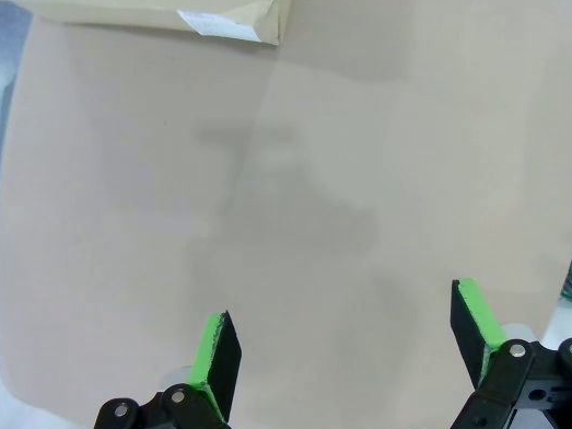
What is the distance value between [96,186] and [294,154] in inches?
6.95

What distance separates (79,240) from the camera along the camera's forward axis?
0.330 metres

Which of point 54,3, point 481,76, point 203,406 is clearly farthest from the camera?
point 481,76

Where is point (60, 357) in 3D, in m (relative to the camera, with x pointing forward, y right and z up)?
(0.350, -0.237, -0.149)

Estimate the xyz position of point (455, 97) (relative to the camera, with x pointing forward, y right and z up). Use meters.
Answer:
(0.314, 0.148, 0.102)

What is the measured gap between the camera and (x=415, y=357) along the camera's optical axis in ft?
1.161

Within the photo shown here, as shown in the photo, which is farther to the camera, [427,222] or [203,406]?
[427,222]

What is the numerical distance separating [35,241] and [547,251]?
0.505 meters

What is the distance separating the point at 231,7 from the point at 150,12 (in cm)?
8.4

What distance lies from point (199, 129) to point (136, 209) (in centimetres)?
8.9

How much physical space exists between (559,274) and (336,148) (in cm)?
26.9

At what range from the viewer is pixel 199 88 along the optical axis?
0.311m

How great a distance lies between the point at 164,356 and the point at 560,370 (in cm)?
34.1

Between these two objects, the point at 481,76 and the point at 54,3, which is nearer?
the point at 54,3

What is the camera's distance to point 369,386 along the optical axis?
359mm

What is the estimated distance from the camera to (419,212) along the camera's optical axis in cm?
33.0

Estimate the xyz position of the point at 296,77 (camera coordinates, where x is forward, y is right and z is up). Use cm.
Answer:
(31.1, 0.9, 11.3)

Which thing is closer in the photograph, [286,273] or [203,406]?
[203,406]

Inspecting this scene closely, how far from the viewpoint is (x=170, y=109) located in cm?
31.3

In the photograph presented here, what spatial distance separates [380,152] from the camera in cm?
32.1

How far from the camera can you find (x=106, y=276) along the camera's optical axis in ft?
1.101

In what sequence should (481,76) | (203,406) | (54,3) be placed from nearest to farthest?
(203,406)
(54,3)
(481,76)

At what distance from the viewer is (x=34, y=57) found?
0.302 meters
